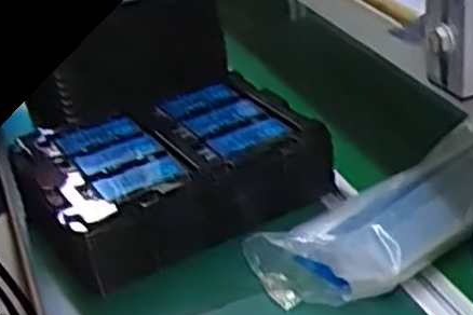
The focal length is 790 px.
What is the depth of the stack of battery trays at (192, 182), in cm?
81.3
